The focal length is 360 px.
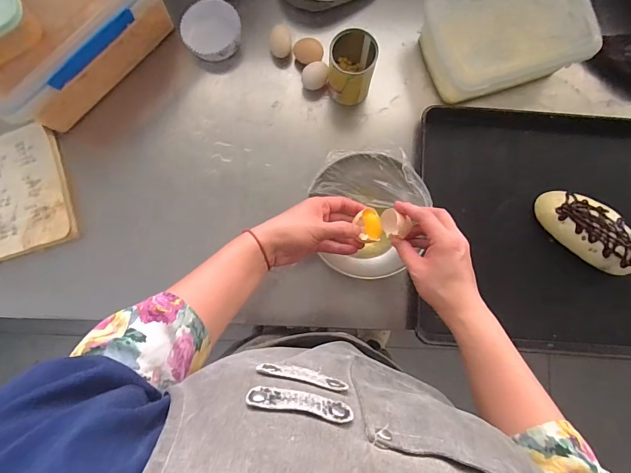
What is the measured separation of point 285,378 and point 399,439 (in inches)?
3.28

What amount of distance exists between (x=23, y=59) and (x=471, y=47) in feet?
2.15

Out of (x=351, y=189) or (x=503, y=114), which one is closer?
(x=351, y=189)

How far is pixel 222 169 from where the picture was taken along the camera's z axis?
2.070 feet

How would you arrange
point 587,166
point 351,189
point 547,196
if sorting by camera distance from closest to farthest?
point 351,189 < point 547,196 < point 587,166

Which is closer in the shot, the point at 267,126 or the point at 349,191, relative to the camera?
the point at 349,191

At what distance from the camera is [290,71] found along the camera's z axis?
2.148 feet

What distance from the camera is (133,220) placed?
2.039ft

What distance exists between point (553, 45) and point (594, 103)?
15.8cm

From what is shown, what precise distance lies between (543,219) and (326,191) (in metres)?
0.38

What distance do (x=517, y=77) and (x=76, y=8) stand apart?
68.3cm

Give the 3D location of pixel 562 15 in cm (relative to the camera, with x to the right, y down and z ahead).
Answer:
(39.0, -34.9, 56.4)

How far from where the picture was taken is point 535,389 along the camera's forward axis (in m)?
0.34

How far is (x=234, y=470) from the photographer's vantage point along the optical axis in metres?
0.18

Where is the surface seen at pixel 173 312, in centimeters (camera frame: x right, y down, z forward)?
(-13.6, 7.3, 35.2)

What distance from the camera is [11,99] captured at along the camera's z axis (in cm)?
50.7

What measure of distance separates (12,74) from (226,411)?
56.3 cm

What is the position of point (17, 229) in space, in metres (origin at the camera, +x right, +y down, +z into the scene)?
(-0.483, -0.012, 0.598)

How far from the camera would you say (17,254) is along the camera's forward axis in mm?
607

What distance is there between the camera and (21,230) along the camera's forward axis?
23.57 inches

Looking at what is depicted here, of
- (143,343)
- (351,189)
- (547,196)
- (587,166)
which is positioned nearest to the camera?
(143,343)

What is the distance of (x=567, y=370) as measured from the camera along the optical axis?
1.54 m

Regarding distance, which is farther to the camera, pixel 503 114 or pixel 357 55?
pixel 503 114
